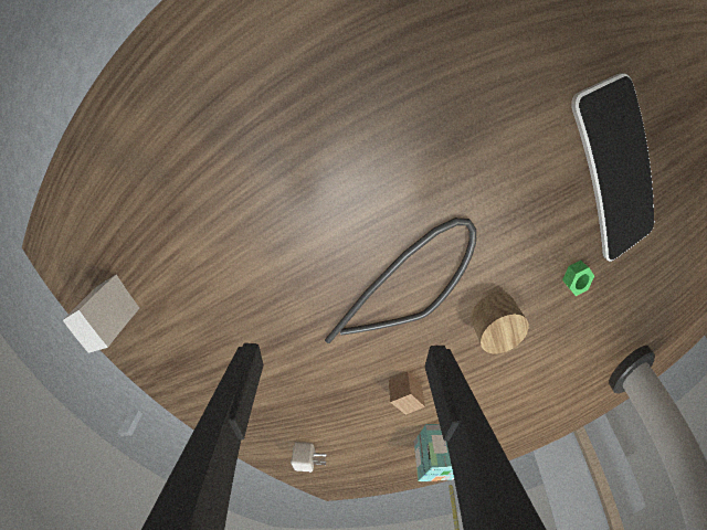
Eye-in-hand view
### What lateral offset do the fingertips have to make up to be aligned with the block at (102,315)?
228 mm left

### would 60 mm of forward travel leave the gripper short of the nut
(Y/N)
Y

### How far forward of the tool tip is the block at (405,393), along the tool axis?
85 mm

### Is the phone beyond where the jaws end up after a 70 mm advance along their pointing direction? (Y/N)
Y

